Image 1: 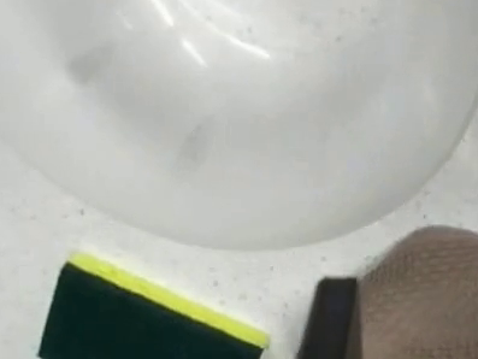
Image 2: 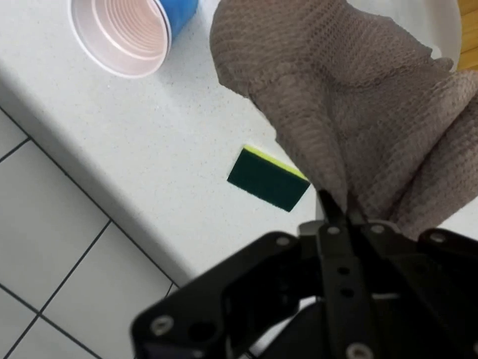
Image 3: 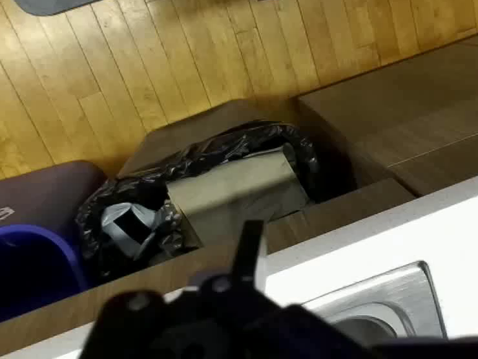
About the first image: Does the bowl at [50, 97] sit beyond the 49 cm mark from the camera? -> No
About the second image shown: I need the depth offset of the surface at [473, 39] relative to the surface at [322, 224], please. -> Estimated 96.2 cm.
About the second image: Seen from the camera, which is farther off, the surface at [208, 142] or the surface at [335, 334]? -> The surface at [208, 142] is the farther one.
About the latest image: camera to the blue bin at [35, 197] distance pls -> It's about 94.0 cm away.
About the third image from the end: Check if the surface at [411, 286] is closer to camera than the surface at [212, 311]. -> Yes
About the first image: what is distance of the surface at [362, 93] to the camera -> Roughly 35.9 cm.
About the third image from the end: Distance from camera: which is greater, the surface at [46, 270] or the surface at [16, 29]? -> The surface at [46, 270] is farther.
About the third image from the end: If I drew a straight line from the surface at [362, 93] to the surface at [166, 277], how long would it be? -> 16.9 cm
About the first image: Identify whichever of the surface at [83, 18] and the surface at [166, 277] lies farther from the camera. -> The surface at [166, 277], it's more distant.
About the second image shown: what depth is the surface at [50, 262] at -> Roughly 62.1 cm.
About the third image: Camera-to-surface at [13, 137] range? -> About 120.6 cm.
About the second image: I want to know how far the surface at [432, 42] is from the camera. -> I'd say 36.4 cm.
